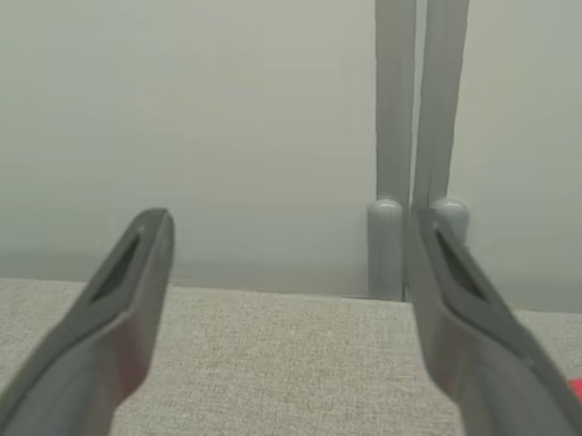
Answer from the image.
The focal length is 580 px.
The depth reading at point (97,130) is 24.3 inches.
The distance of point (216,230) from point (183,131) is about 5.4 inches.
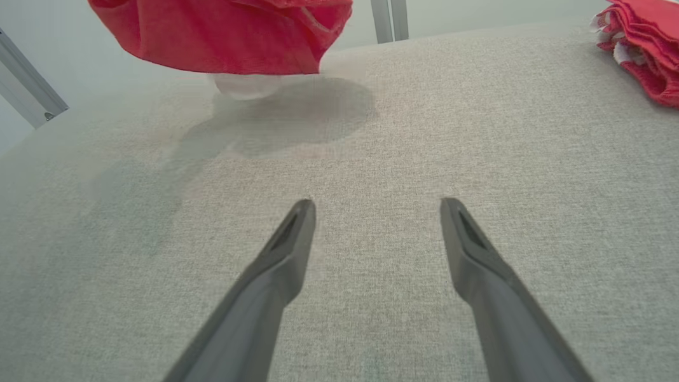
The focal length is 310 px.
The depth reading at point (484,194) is 8.0 inches.
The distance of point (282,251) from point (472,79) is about 11.3 inches.
